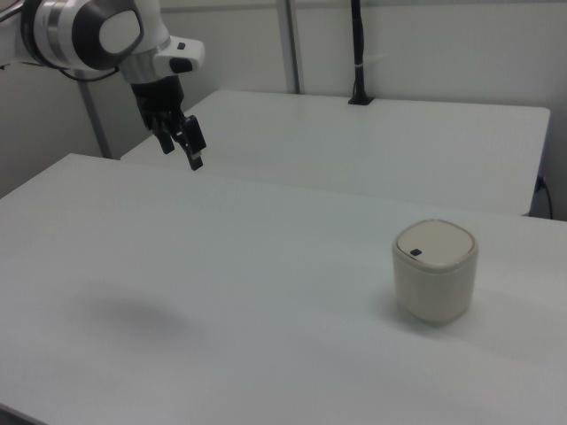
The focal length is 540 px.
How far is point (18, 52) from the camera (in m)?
0.724
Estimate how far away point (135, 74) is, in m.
0.801
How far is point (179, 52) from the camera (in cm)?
79.6
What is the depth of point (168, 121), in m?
0.875
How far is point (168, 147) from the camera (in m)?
0.972
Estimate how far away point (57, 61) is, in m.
0.720
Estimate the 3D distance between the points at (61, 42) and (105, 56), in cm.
5.5
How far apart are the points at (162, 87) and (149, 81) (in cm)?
2.1
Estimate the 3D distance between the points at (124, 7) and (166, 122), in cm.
21.1
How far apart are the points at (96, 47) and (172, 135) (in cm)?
22.2
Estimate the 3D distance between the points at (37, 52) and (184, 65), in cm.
19.9
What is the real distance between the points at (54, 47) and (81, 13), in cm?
6.2
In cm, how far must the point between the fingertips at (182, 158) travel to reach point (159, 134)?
5.9
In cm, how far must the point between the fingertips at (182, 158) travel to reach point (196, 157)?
6.0
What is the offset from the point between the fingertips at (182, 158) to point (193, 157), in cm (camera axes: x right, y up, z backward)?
2.8, -0.2, 5.5
